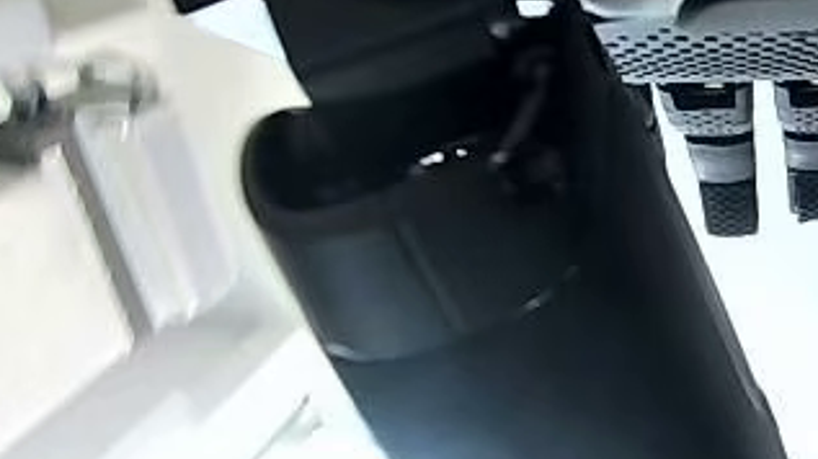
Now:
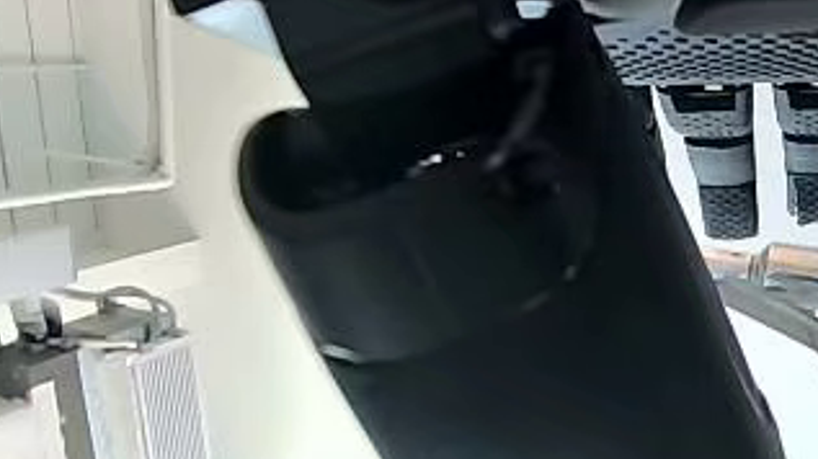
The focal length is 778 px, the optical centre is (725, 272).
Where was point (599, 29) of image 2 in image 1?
on the gripper
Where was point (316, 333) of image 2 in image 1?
on the gripper
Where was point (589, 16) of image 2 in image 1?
on the gripper
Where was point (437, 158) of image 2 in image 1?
on the gripper
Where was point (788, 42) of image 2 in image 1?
on the gripper
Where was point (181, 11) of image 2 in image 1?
on the gripper
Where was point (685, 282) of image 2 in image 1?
on the gripper
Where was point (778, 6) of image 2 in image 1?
on the gripper
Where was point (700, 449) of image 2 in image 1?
on the gripper
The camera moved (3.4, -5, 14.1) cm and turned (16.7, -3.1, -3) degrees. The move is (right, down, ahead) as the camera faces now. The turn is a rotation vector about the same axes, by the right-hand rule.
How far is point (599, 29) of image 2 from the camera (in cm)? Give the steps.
Match in image 1: it moves with the camera, so can't triangulate
Depth ≈ 7.0 cm
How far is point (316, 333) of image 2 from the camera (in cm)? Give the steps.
Match in image 1: it moves with the camera, so can't triangulate
Depth ≈ 6.1 cm
